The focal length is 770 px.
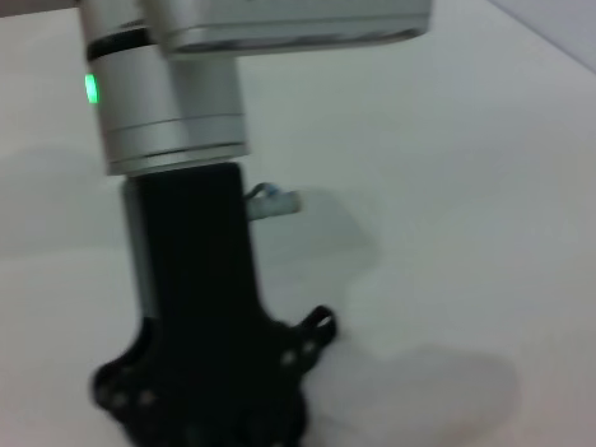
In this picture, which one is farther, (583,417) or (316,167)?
(316,167)

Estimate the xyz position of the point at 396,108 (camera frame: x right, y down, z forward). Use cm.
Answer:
(7.5, -8.7, 58.7)

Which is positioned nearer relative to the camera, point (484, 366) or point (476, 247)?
point (484, 366)

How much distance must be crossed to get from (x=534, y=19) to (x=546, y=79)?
0.09 metres

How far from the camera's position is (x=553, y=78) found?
62.4 cm

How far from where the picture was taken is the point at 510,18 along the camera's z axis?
2.320ft

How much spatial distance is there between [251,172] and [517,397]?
232 millimetres

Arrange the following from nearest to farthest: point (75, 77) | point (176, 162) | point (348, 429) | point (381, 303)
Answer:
point (176, 162)
point (348, 429)
point (381, 303)
point (75, 77)

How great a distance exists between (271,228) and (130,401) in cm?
22.3

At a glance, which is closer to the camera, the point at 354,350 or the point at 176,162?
the point at 176,162

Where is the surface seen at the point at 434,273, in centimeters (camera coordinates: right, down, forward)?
(7.9, 2.9, 44.6)

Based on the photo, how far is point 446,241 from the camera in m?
0.47

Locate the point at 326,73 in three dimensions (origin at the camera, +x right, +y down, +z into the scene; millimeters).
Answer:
(23, -123, 631)

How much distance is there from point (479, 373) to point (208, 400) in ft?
0.56

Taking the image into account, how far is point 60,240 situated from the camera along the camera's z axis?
46.6 centimetres

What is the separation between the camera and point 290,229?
475 millimetres

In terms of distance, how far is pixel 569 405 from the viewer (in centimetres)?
37.6

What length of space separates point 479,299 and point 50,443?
0.23 metres

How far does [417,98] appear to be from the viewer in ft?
1.97

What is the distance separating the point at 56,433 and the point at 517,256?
272mm

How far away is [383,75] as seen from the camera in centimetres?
62.8

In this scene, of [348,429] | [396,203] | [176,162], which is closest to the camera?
[176,162]

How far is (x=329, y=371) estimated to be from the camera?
1.277 feet
